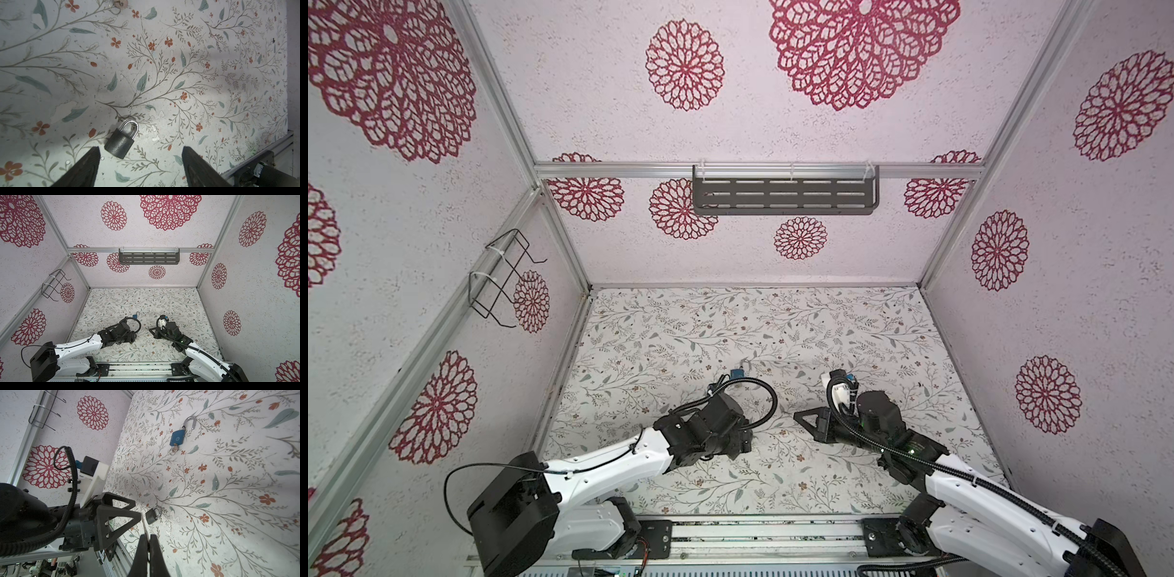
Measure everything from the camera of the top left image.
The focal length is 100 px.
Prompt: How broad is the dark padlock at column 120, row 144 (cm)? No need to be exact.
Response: 3

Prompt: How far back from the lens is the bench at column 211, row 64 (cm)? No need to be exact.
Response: 23

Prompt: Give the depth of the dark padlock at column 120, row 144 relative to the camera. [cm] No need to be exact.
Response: 14

